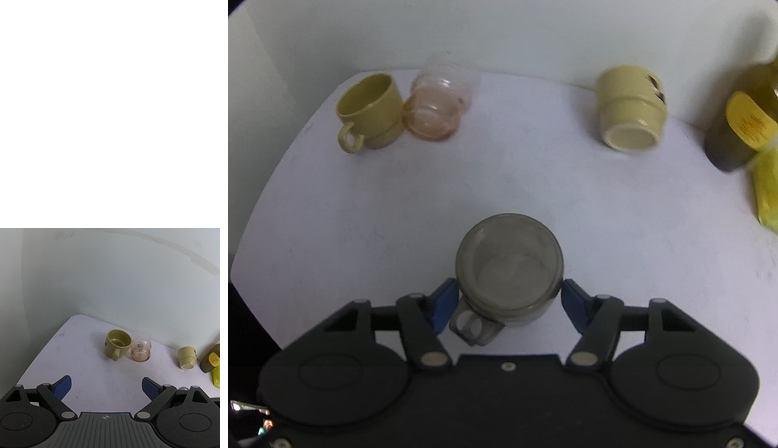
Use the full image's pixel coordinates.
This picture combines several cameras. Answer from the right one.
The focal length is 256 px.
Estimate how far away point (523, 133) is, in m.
0.282
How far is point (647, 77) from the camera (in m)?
0.208
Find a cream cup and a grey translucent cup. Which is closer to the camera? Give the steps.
Cream cup: at (629, 110), depth ≈ 21.7 cm
Grey translucent cup: at (509, 265), depth ≈ 13.4 cm
Compare the depths: 13.4 < 21.7
Closer: grey translucent cup
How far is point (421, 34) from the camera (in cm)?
27.6
